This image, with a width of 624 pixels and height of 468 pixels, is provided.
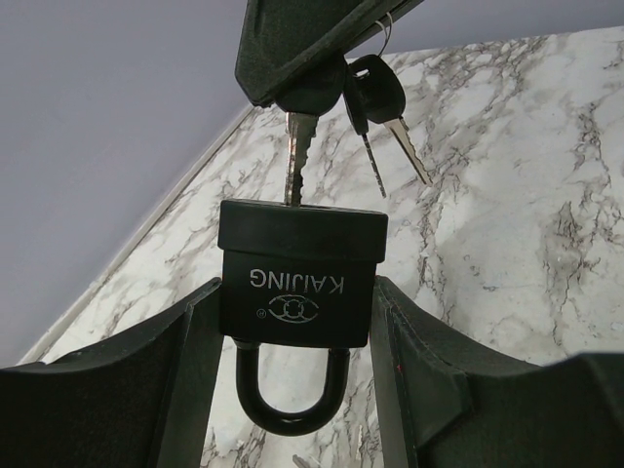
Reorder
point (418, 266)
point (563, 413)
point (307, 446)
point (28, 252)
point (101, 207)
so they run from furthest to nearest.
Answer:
point (101, 207) > point (28, 252) > point (418, 266) > point (307, 446) > point (563, 413)

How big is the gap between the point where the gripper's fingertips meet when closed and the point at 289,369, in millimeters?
203

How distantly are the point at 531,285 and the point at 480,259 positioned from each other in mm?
45

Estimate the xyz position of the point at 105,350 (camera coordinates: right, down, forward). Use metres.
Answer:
(-0.043, 0.023, 0.079)

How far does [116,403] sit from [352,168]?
0.433 meters

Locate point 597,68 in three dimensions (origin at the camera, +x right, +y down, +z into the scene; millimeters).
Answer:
(317, -192, 425)

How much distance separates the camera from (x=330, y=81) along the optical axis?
129 millimetres

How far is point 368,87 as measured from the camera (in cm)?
14.5

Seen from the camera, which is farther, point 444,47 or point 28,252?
point 444,47

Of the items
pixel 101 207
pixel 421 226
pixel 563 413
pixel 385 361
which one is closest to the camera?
pixel 563 413

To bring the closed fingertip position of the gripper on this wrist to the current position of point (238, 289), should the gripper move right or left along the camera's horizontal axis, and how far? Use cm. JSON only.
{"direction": "left", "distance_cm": 1.9}

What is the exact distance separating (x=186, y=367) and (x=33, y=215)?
49.5 centimetres

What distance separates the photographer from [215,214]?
1.701 feet

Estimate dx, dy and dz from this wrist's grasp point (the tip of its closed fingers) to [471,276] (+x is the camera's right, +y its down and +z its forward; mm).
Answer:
(139, 13, 173)

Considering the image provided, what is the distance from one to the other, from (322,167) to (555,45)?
1.094ft

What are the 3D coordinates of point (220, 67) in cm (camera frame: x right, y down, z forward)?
(-16.6, -30.0, 66.6)

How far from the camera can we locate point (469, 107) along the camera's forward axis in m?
0.464

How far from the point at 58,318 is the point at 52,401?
1.860 ft

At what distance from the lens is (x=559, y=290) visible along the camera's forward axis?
0.944 ft

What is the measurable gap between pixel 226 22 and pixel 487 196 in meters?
0.548

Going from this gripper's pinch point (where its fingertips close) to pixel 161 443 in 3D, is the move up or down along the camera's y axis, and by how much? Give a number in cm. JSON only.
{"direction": "down", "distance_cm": 2.5}

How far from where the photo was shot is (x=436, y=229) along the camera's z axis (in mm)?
366

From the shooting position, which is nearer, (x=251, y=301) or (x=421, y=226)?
(x=251, y=301)

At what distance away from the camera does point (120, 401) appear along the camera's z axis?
0.064 metres

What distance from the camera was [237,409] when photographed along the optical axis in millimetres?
323

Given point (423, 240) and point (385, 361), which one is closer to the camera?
point (385, 361)

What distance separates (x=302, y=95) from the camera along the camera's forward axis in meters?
0.130
